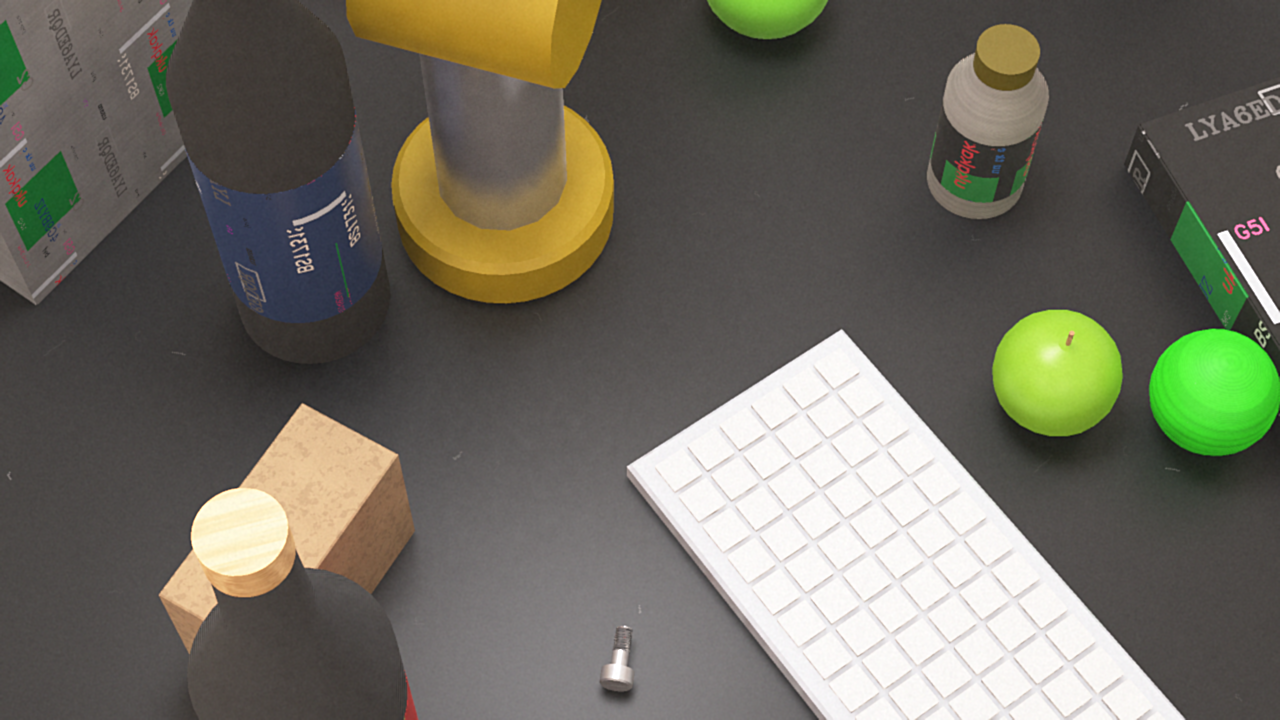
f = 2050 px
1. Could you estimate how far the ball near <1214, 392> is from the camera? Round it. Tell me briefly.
Close to 0.94 meters.
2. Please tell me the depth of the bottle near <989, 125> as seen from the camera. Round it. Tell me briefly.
Looks like 0.99 meters.
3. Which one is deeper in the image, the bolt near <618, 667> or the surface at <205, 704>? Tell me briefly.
That's the bolt near <618, 667>.
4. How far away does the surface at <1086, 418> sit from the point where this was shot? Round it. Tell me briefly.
The surface at <1086, 418> sits about 0.96 meters away.
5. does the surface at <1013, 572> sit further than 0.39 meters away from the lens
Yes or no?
yes
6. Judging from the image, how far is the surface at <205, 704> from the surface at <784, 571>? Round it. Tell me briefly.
About 0.31 meters apart.
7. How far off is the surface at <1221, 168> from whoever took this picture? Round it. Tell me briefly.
Estimated at 1.03 meters.
